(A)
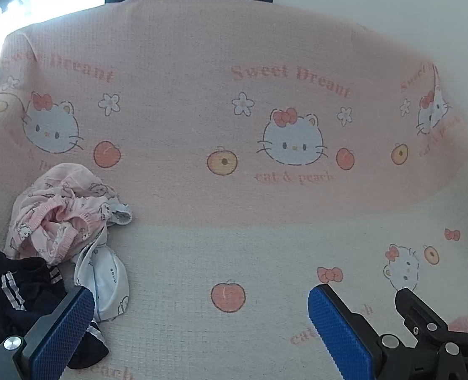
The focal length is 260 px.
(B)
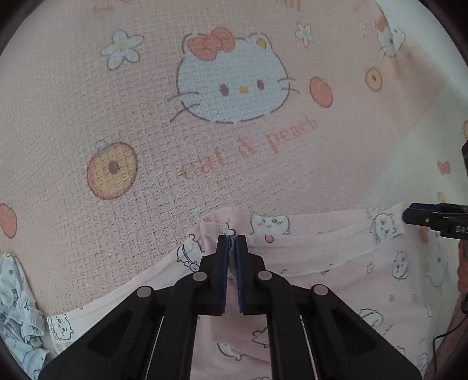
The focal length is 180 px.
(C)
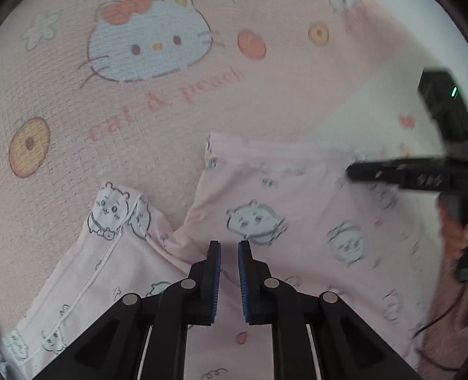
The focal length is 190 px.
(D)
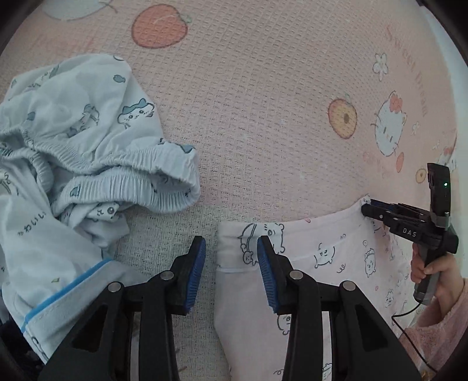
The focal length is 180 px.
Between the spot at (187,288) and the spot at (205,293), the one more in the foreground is the spot at (187,288).
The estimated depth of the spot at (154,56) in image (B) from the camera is 15.6 cm.
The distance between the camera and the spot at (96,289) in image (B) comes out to 11.9 cm.
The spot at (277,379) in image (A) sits 27.4 cm from the camera.
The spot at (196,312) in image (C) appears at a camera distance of 6.4 cm.
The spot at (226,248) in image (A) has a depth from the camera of 43.9 cm.
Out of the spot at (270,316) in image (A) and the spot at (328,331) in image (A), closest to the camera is the spot at (328,331) in image (A).
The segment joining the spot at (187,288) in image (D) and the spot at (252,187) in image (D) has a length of 9.0 cm.
